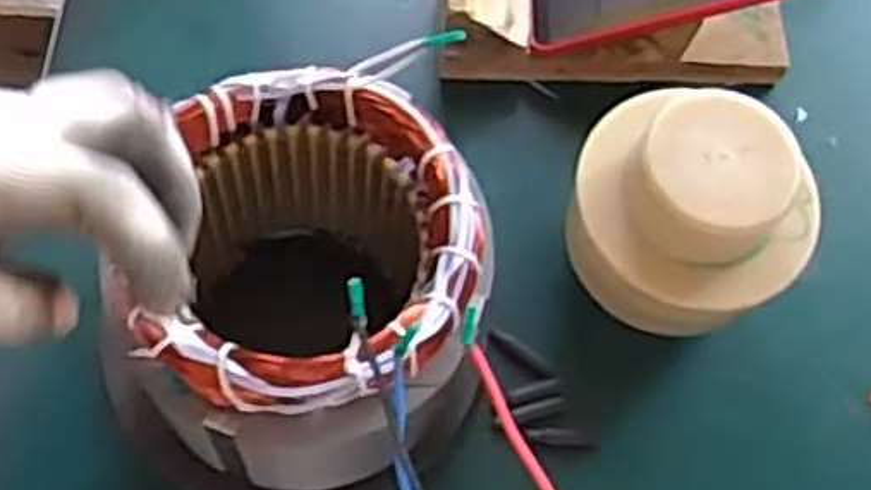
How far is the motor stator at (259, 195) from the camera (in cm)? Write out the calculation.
Edges: (296, 68), (296, 489)
Real size ≈ 18.7 cm
Apparent size = 489 - 68 = 421 px
Focal length ≈ 1080 px
Distance = focal length · real size / apparent size = 1080 · 18.7 / 421 = 48.0 cm
